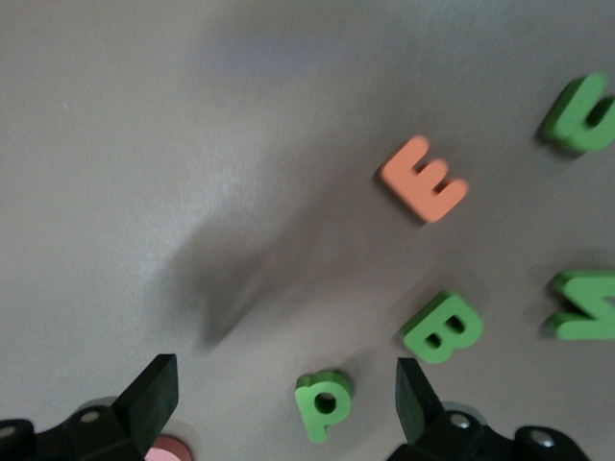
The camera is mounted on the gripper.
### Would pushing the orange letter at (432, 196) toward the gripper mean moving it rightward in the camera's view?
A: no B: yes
A

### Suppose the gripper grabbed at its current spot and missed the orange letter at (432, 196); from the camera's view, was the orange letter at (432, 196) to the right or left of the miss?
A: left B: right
B

